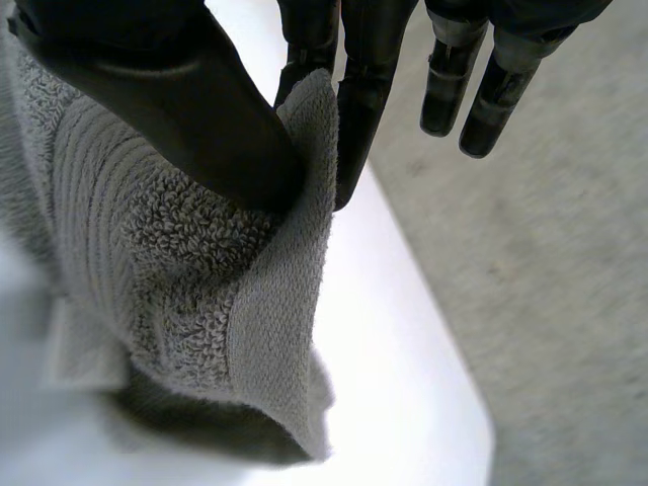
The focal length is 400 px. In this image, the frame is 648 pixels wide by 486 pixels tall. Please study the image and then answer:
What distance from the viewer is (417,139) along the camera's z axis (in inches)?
25.84

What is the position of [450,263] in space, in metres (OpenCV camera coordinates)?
(0.213, 0.039, 0.654)

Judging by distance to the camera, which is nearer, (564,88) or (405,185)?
(564,88)

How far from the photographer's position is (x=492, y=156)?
1.988 ft

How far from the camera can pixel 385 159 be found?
68.7cm

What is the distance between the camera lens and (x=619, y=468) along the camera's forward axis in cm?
57.2

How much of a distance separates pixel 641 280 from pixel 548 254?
4.57 inches

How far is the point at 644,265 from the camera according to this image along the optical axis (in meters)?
0.532

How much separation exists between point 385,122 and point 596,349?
473mm

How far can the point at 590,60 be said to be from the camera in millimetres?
535

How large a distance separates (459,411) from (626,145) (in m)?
0.433

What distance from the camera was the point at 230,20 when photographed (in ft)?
1.788

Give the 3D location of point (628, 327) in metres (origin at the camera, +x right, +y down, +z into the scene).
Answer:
(0.428, 0.122, 0.549)

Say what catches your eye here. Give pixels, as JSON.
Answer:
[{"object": "towel", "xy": [153, 263]}]

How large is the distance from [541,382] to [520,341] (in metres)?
0.067

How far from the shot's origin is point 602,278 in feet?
1.825

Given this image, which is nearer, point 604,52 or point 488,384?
point 604,52
